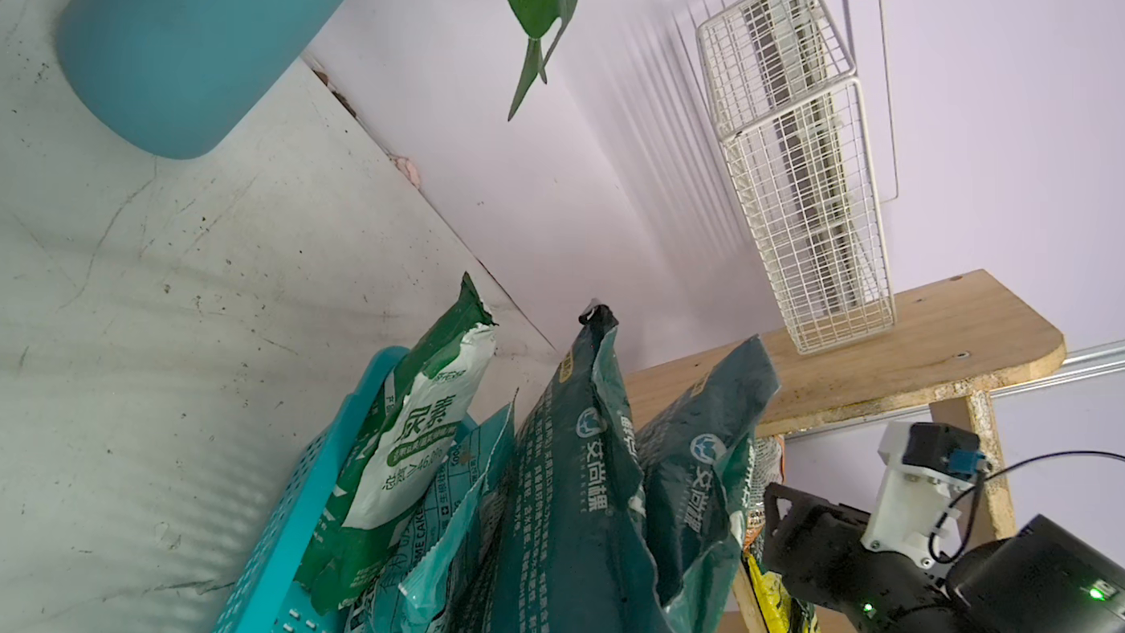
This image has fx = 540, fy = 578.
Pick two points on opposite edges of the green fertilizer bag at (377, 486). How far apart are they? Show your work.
Actual size ≈ 20.9 cm
Edges: (313, 604), (480, 301)
Size in the image = sqrt((480 - 313)^2 + (604 - 301)^2) = 346 px
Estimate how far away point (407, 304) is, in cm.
54.7
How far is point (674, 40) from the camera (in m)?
0.48
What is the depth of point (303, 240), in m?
0.45
